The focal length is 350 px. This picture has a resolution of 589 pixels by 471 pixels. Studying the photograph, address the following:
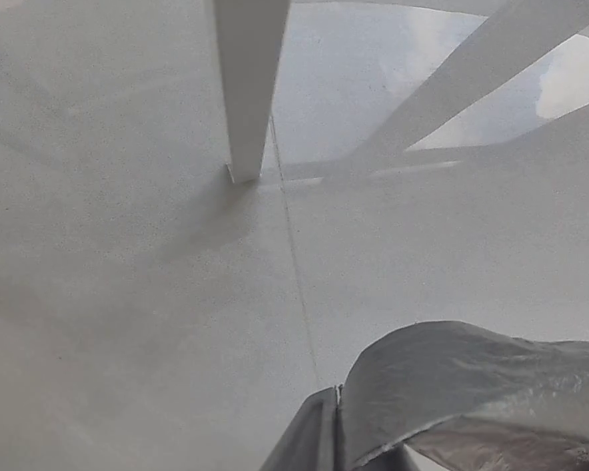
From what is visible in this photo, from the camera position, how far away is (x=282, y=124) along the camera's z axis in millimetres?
324

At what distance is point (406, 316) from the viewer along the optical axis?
327 mm

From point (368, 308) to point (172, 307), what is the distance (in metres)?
0.18

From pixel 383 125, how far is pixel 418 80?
0.08m

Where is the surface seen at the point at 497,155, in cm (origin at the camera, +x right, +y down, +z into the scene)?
(23.9, -9.3, 35.7)

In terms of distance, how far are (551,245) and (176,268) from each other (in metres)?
0.43

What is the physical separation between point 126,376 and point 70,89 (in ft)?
0.91

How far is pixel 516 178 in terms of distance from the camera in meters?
0.36

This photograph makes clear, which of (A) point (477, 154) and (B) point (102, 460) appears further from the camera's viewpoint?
(A) point (477, 154)

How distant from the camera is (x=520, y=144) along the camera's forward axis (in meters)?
0.36

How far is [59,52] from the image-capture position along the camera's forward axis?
0.966ft

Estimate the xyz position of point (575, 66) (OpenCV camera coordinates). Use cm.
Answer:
(43.7, -26.3, 39.5)

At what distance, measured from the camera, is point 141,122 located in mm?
304

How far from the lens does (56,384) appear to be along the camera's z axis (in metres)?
0.28

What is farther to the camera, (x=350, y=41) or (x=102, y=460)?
(x=350, y=41)

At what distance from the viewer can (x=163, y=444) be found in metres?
0.29

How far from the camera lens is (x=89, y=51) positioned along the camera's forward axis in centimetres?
30.0

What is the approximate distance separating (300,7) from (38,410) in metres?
0.49

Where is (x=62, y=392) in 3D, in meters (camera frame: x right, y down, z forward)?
(-0.220, 0.148, 0.278)

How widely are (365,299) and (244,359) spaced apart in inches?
4.95

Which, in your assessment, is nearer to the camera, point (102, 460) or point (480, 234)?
point (102, 460)
